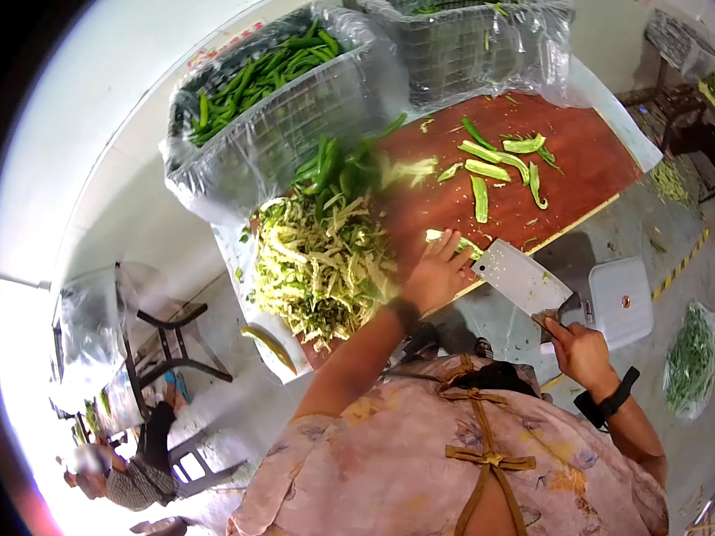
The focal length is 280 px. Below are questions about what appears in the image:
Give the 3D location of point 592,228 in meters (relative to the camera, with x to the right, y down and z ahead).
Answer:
(1.216, -0.236, 1.046)

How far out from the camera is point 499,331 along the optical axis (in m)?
1.084

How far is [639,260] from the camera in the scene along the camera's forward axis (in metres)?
0.574

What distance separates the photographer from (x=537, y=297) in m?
0.391

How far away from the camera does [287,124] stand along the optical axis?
44.7cm

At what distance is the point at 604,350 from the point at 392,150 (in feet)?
1.852

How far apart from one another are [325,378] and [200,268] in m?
1.537

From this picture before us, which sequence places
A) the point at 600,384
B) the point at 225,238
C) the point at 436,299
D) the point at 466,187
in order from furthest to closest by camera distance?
the point at 225,238
the point at 466,187
the point at 436,299
the point at 600,384

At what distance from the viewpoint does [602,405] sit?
23.2cm

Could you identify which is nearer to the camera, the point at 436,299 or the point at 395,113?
the point at 436,299

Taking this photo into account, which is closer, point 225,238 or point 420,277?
point 420,277

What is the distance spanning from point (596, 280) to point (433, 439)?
0.818 metres

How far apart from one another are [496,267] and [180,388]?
1759mm

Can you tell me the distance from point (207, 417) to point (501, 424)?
1754 millimetres

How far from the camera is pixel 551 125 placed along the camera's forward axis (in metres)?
0.485

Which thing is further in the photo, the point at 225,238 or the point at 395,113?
the point at 225,238

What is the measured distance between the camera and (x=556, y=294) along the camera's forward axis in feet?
1.226

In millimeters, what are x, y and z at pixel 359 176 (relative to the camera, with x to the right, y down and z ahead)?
(0, -197, 570)

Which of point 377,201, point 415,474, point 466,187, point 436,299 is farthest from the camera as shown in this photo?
point 377,201

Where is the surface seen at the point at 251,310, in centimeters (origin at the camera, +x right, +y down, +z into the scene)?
(-25.1, 9.4, 60.4)

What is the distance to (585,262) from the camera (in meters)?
1.001

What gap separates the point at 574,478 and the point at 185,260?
77.42 inches

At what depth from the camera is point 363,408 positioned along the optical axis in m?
0.242
